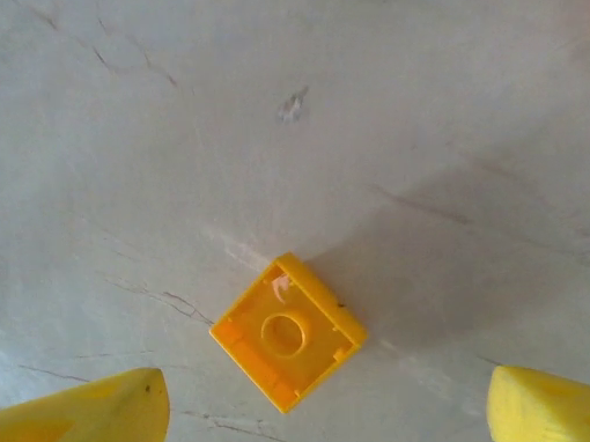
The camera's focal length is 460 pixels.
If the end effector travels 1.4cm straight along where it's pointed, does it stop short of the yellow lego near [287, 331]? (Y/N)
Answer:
Y
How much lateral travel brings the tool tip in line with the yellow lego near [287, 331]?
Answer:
left by 1.1cm
